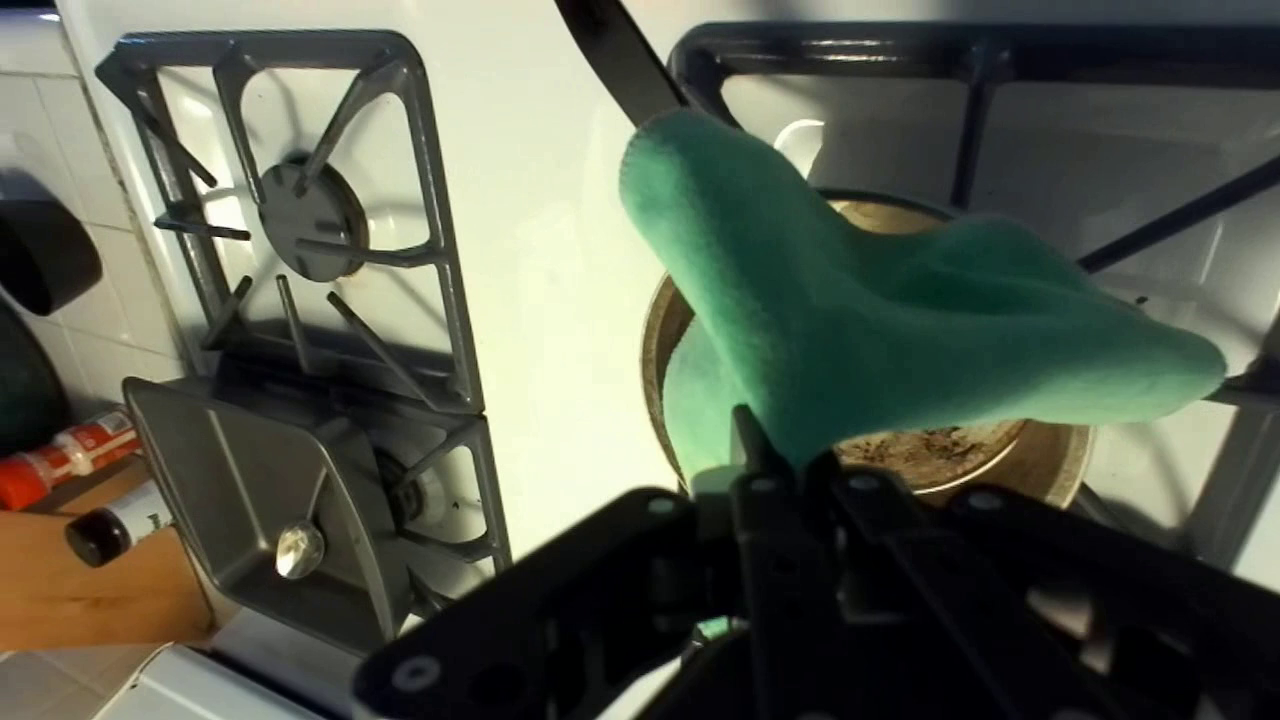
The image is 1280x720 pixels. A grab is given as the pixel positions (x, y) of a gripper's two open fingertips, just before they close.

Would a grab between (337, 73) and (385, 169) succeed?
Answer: Yes

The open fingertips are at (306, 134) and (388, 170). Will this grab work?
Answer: Yes

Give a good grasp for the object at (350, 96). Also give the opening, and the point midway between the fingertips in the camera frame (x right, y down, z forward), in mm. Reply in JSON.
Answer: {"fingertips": [[309, 127], [389, 164]], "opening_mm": 62, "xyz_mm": [-177, -131, 438]}

